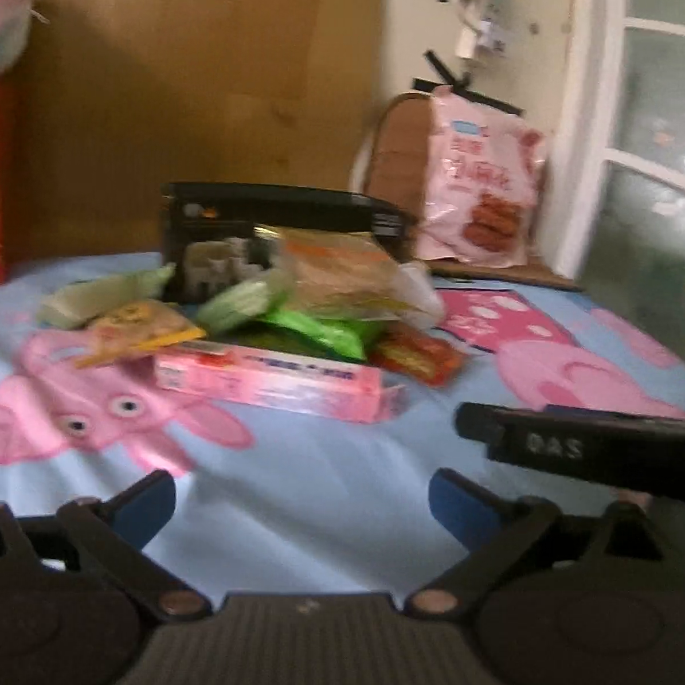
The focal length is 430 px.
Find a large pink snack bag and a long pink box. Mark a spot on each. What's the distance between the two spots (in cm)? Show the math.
Large pink snack bag: pixel (486, 160), depth ≈ 44.9 cm
Long pink box: pixel (343, 391), depth ≈ 20.5 cm
Difference in the image plane ≈ 34.3 cm
Depth difference = 44.9 - 20.5 = 24.4 cm
Distance = sqrt(difference in the image plane^2 + depth difference^2) = sqrt(34.3^2 + 24.4^2) = 42.1 cm
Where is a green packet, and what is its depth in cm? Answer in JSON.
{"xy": [343, 336], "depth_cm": 23.8}
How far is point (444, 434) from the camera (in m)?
0.215
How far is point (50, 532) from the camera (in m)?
0.076
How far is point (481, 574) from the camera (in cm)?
6.4
